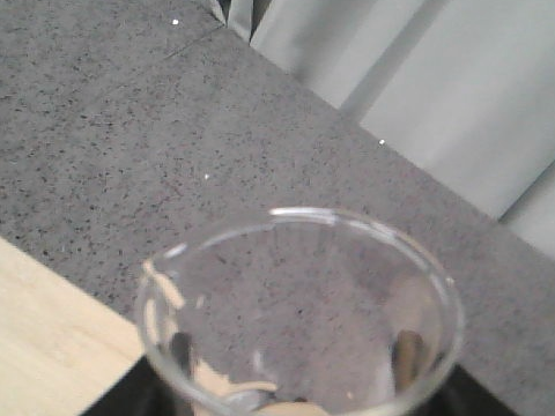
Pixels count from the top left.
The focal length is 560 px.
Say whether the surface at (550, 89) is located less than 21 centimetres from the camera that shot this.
No.

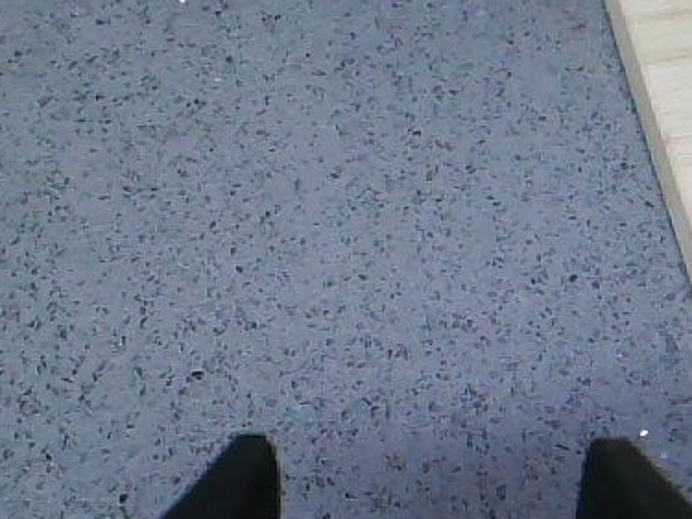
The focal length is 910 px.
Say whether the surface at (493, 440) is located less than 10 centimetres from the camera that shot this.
No.

